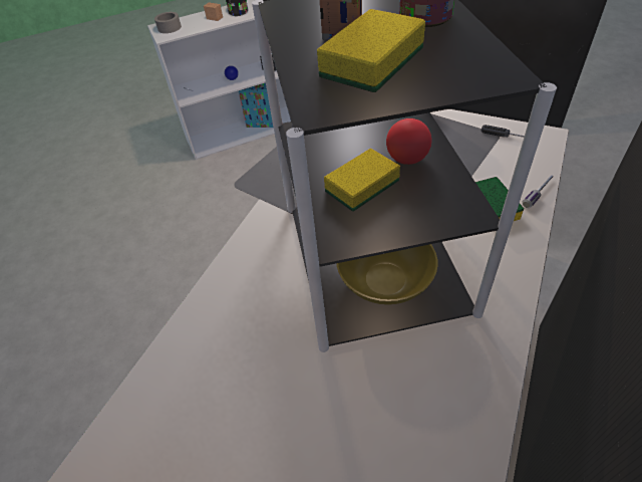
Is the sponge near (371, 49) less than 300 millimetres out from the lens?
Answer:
nope
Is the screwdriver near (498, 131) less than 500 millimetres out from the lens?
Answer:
nope
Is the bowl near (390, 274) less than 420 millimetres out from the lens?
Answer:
nope
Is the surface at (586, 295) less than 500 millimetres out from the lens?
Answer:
nope
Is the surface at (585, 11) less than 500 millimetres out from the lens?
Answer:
nope
